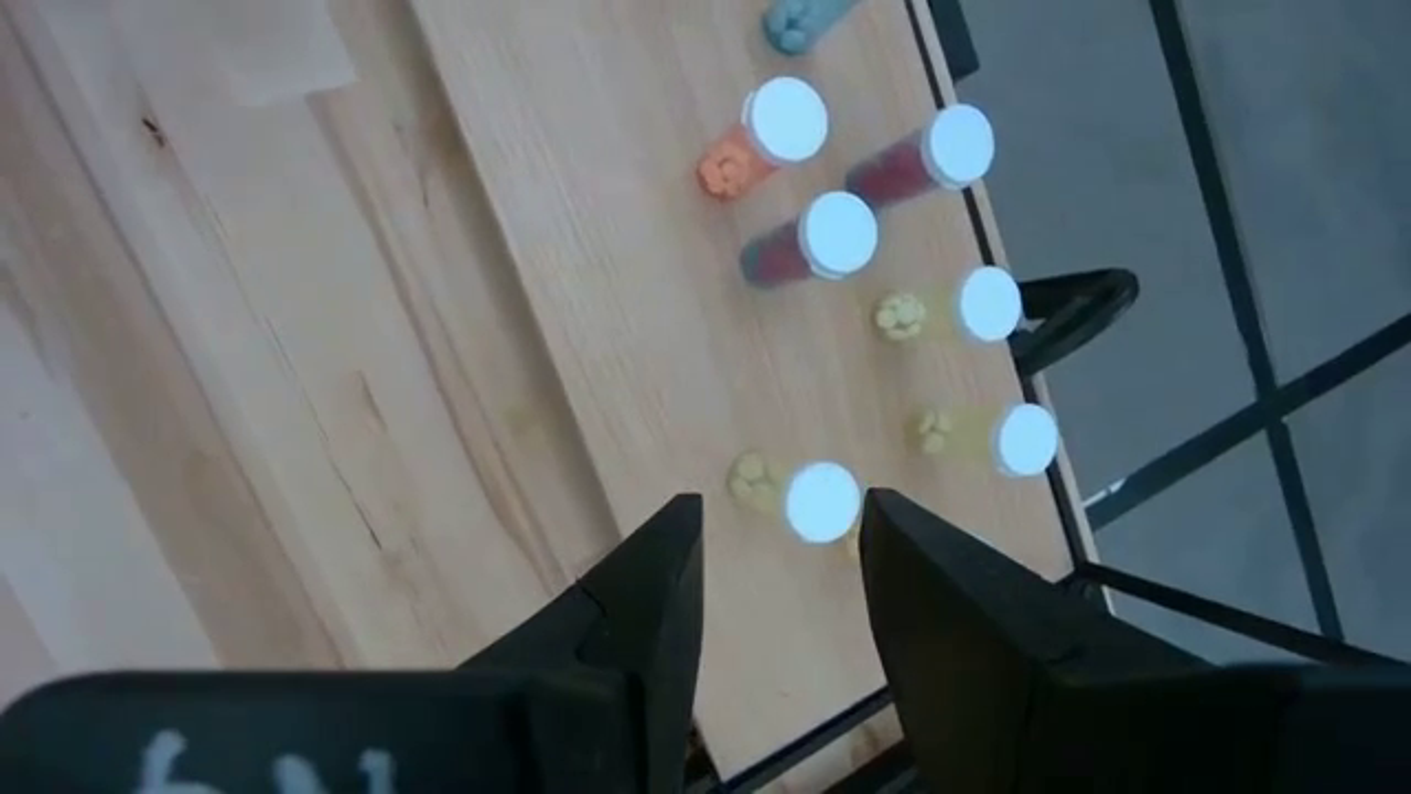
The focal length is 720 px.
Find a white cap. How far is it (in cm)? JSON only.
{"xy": [825, 492], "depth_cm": 23.1}
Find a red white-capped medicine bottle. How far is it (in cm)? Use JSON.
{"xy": [821, 245], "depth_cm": 22.8}
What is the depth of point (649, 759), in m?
0.072
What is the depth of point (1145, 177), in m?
1.540
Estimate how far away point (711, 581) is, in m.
0.285
